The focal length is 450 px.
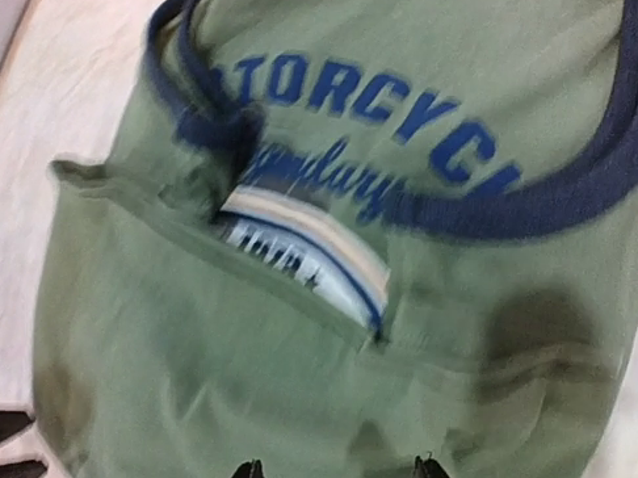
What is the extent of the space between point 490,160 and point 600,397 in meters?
0.10

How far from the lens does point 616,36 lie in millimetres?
144

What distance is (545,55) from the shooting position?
0.16 metres

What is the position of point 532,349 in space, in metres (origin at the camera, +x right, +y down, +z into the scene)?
(0.077, 0.040, 0.147)

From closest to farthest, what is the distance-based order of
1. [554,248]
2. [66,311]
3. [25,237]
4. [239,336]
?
[554,248]
[239,336]
[66,311]
[25,237]

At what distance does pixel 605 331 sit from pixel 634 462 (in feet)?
0.19

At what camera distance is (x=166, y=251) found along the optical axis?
0.700 feet

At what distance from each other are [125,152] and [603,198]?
0.25m

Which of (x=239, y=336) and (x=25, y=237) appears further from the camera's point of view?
(x=25, y=237)

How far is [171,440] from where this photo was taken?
0.659ft

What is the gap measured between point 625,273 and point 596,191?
34 mm

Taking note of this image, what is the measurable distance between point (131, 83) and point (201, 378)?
0.606 feet

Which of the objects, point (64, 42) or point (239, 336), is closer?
point (239, 336)

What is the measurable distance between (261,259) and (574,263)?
0.426 ft

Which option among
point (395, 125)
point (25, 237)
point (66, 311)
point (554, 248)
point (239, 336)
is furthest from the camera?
point (25, 237)

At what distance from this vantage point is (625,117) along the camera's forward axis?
0.454 feet

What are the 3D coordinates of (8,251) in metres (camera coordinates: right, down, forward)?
(-0.250, 0.008, 0.301)

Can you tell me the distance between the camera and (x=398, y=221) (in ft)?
0.52

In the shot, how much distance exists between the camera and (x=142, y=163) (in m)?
0.23

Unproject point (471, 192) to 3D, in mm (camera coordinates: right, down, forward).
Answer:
(59, -18, 167)

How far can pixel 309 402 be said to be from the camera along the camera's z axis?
0.18 m

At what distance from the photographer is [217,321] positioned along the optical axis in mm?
205
